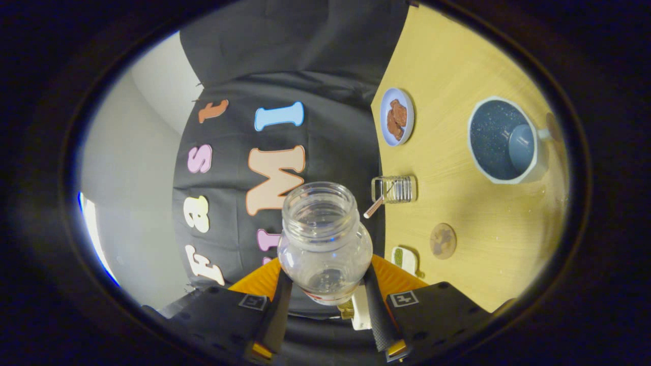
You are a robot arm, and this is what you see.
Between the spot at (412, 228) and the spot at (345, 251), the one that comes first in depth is the spot at (345, 251).
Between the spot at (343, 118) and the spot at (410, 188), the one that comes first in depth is the spot at (410, 188).
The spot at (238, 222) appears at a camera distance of 80.0 centimetres.
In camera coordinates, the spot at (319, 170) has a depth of 81.6 centimetres.
